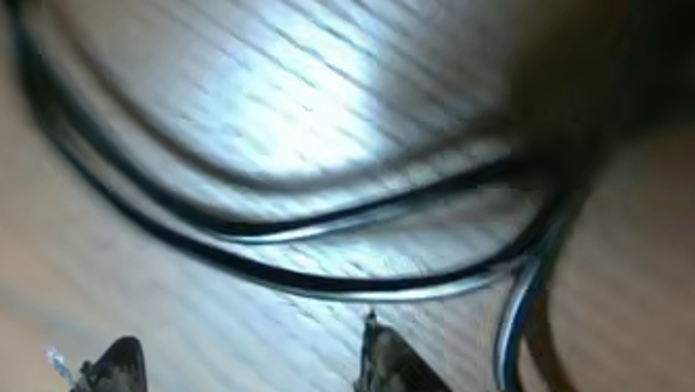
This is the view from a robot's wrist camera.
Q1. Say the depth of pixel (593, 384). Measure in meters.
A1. 0.133 meters

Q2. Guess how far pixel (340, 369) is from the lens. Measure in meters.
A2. 0.153 meters

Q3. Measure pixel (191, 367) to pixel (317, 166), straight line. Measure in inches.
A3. 2.8 inches

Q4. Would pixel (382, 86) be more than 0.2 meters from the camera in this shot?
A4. no

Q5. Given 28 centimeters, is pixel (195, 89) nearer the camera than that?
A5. yes

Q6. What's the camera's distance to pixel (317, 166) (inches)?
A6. 5.2 inches

